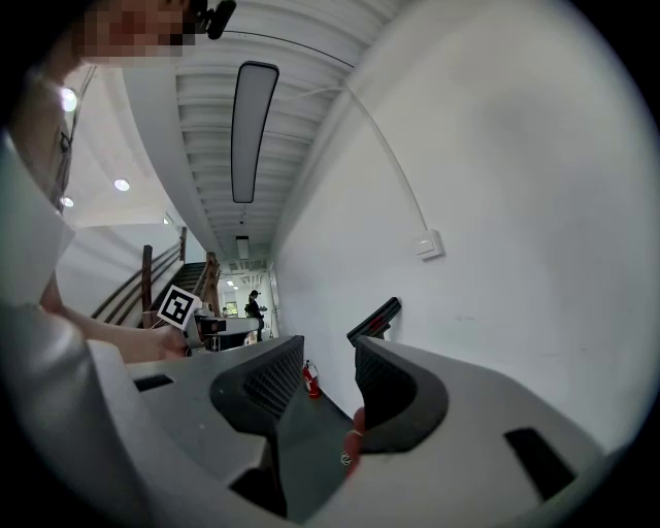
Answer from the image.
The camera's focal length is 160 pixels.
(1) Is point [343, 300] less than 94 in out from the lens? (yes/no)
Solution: Yes.
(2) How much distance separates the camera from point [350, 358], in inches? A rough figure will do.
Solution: Estimated at 39 in.
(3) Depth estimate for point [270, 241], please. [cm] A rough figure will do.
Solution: That's 348 cm.
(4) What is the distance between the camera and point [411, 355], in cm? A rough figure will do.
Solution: The depth is 7 cm.
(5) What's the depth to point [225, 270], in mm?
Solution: Estimated at 4350 mm.
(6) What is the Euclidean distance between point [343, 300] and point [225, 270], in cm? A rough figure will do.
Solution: That's roughly 473 cm.
